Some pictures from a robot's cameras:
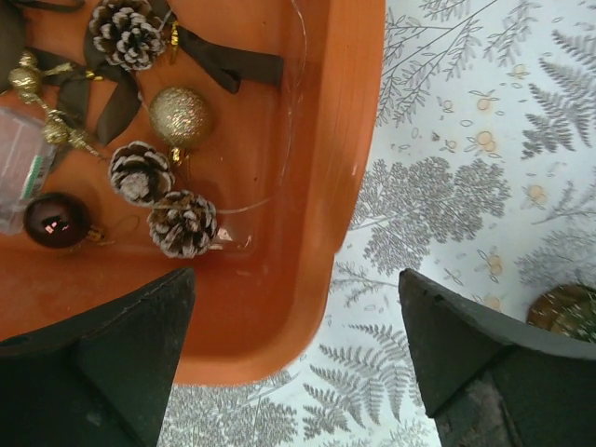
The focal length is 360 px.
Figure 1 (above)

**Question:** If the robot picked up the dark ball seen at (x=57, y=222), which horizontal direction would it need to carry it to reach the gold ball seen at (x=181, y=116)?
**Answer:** right

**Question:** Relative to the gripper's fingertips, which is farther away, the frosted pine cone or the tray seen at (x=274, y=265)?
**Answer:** the frosted pine cone

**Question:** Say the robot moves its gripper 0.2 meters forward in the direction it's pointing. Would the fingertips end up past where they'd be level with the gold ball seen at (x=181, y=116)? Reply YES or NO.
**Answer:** YES

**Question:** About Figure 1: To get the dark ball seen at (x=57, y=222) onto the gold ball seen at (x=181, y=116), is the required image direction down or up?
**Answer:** up

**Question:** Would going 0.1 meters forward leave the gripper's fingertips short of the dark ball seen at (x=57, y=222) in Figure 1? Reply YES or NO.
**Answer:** NO

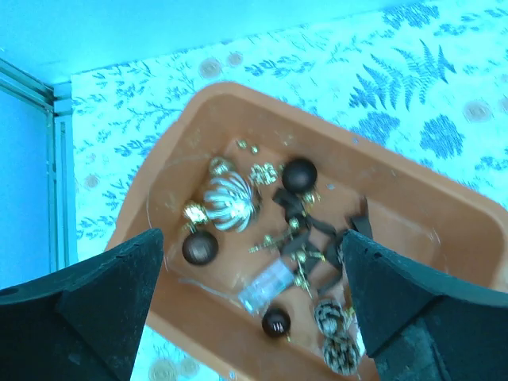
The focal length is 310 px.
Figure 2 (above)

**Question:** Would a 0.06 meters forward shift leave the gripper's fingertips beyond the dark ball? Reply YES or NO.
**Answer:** NO

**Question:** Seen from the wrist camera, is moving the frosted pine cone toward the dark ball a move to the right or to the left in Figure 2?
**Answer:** left

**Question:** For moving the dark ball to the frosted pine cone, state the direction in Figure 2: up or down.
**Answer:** down

